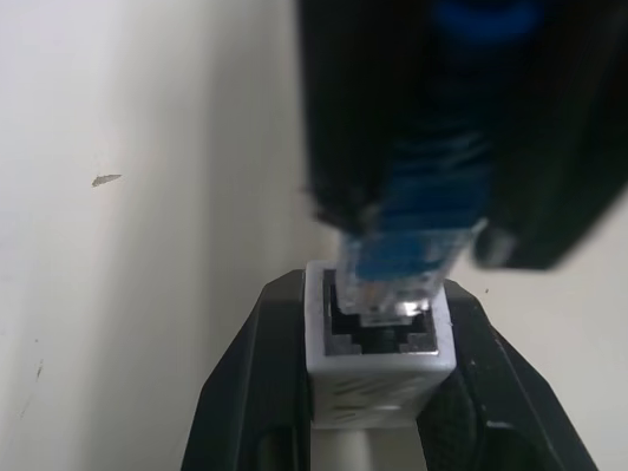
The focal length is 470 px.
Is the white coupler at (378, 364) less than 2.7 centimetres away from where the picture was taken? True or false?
false
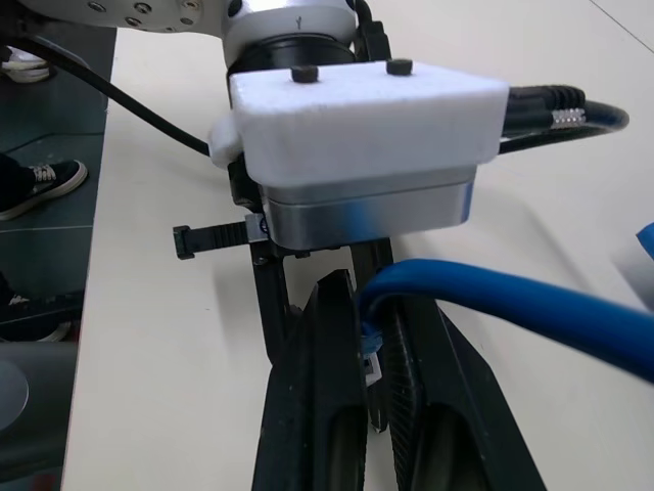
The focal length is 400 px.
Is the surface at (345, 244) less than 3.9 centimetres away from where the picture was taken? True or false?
false
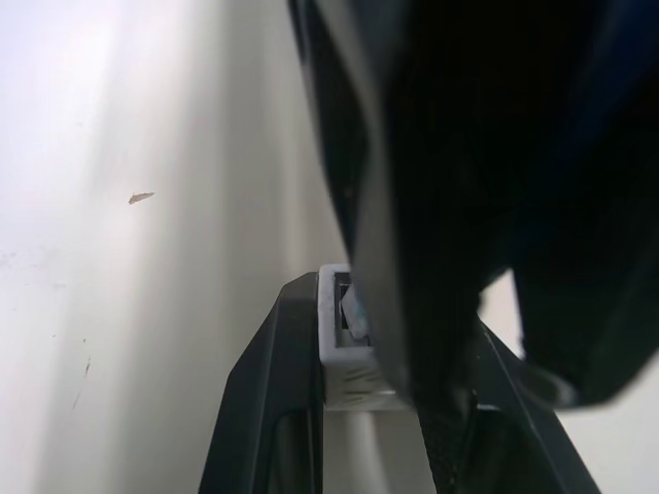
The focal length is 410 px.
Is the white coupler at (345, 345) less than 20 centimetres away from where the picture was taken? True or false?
true
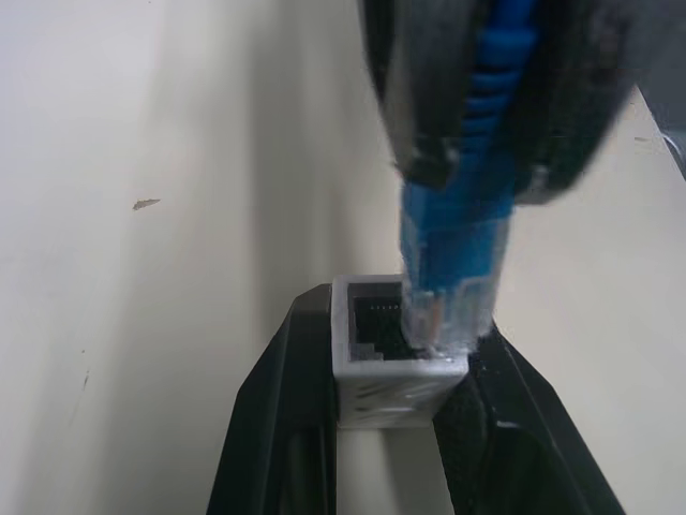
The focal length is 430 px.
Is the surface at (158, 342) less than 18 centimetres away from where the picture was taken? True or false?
true
